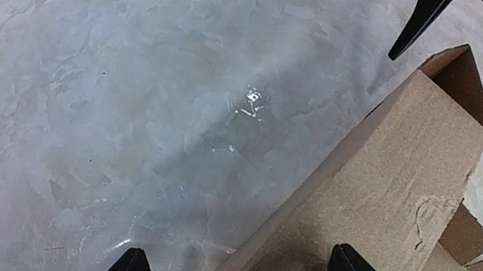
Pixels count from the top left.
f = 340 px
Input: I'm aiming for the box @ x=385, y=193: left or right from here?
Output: For the box @ x=385, y=193, it's right.
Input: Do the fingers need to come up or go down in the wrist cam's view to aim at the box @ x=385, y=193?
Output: Up from the camera's view.
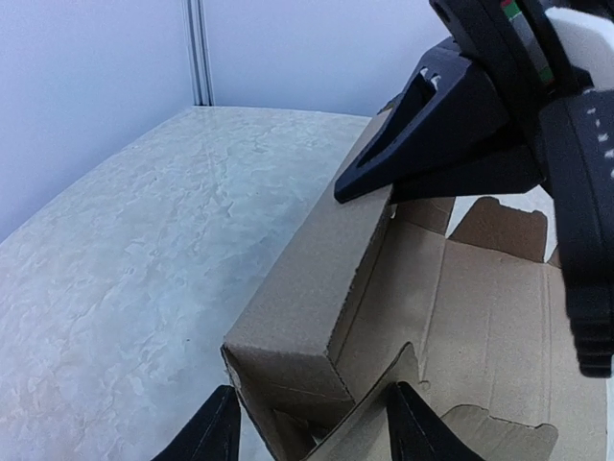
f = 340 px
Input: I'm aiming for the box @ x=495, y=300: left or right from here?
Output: For the box @ x=495, y=300, it's right.
